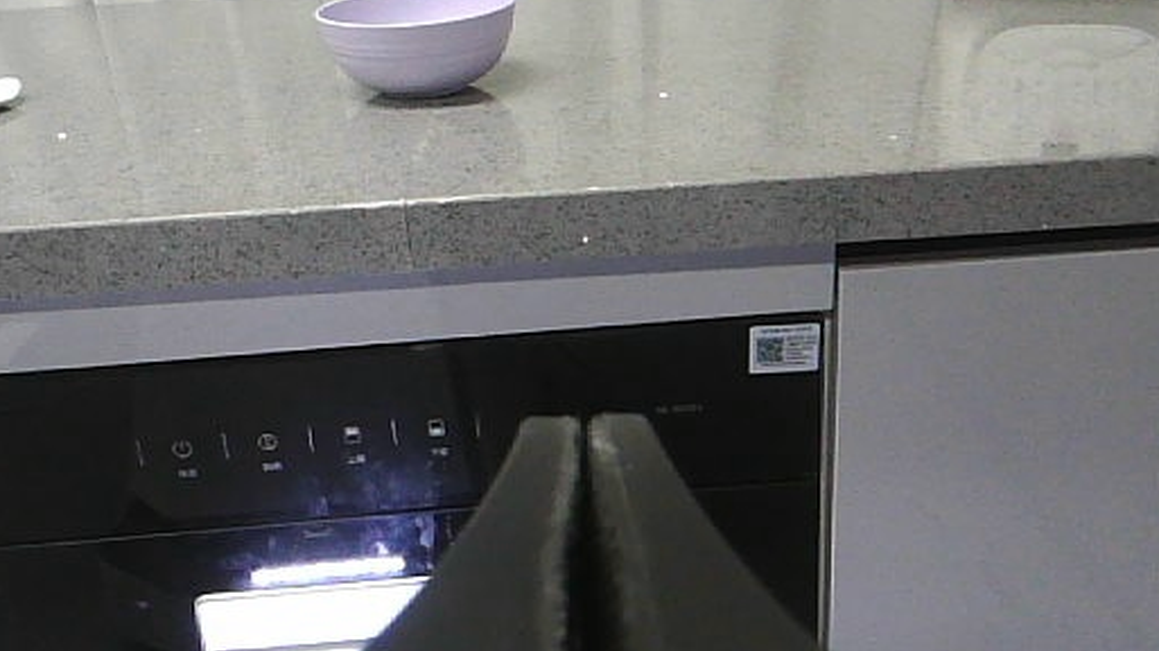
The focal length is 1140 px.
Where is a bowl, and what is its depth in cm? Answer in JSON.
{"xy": [410, 41], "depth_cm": 69.9}
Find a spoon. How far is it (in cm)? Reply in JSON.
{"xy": [3, 91], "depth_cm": 79.0}
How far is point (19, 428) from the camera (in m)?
0.628
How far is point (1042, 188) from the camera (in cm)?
58.2
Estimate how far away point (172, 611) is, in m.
0.682
